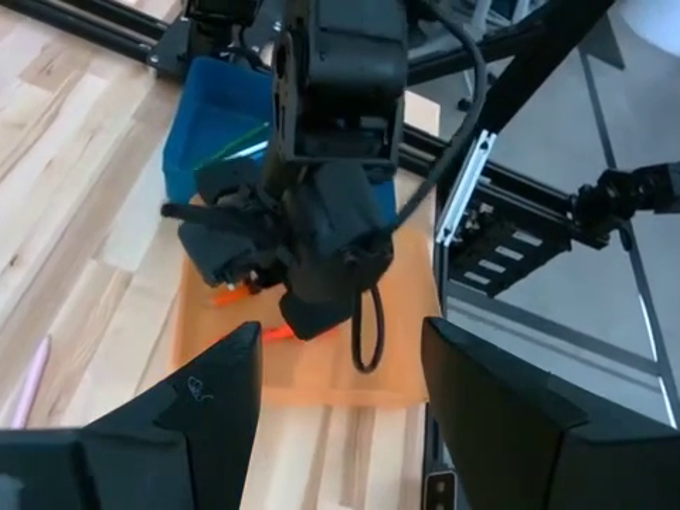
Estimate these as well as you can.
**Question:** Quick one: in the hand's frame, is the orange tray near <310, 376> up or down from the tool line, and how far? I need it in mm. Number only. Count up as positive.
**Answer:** -205

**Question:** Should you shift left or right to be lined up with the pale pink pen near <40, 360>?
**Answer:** left

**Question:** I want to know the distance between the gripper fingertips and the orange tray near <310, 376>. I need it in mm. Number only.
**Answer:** 351

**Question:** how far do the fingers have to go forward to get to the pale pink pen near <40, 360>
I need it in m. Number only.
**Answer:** 0.229

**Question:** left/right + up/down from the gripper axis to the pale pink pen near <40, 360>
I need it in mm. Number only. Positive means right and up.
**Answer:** -225, -153

